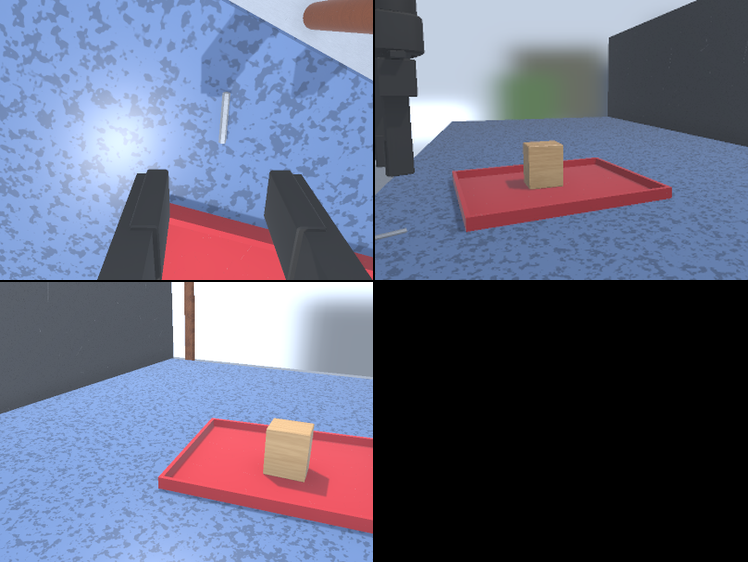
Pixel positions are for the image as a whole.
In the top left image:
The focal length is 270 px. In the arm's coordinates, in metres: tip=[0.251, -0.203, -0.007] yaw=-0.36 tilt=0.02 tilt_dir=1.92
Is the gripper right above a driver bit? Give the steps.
Driver bit: at (224, 117)
Going straight down, the gripper lands at: (210, 130)
Gap right in the image ≈ 0.009 m
Gap up in the image ≈ 0.011 m
Image right, in the arm's axes = (cos(yaw), sin(yaw)) = (cos(-0.36), sin(-0.36)) = (0.936, -0.352)
Image up, in the arm's axes = (-sin(yaw), cos(yaw)) = (0.352, 0.936)
Move = gap right × image right + gap up × image up = 0.009 × (0.936, -0.352) + 0.011 × (0.352, 0.936) = (0.012, 0.007) m
Target = tip + move = (0.251, -0.203) + (0.012, 0.007) = (0.263, -0.196) m
Length of the move = √(0.012² + 0.007²) = 0.014 m
Lined up (within 0.02 m)? 0.014 < 0.02, so yes
